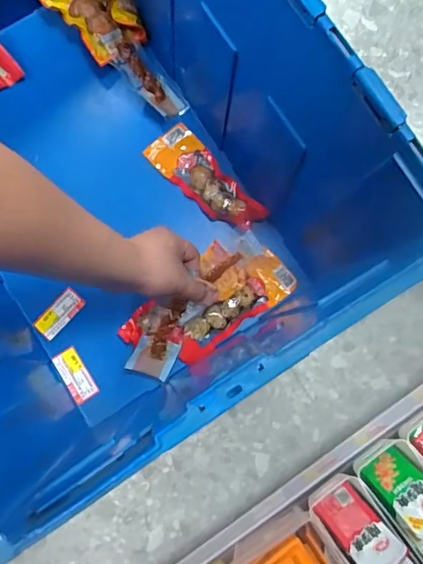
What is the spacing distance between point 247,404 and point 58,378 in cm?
58.3

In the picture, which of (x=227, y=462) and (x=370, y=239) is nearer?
(x=370, y=239)

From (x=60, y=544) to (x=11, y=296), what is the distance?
65.5 centimetres

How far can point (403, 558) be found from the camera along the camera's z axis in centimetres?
79.0

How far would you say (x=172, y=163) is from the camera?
66.0cm

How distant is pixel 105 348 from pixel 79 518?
607 mm

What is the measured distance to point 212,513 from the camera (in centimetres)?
105.8

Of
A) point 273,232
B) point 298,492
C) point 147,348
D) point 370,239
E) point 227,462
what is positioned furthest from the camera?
point 227,462

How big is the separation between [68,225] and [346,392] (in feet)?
2.835

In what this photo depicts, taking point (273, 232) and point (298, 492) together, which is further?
point (298, 492)

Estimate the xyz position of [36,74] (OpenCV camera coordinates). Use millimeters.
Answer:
(-244, -290, 704)

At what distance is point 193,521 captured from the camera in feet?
3.460

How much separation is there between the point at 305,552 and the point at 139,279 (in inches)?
21.85

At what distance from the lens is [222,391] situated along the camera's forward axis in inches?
13.48

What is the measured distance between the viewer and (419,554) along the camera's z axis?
806 millimetres

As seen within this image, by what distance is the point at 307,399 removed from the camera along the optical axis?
1.106 meters

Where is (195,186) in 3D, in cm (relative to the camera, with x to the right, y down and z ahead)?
(-2.1, -12.1, 64.8)

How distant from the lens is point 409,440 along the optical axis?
33.46 inches

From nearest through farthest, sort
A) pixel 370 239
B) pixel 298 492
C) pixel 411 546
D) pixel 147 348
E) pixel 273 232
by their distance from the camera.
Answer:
pixel 370 239 → pixel 147 348 → pixel 273 232 → pixel 411 546 → pixel 298 492

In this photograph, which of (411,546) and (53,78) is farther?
(411,546)

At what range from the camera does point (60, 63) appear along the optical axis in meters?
0.695

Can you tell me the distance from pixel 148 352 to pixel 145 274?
0.508ft

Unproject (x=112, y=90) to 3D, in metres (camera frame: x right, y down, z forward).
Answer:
(-0.133, -0.258, 0.683)
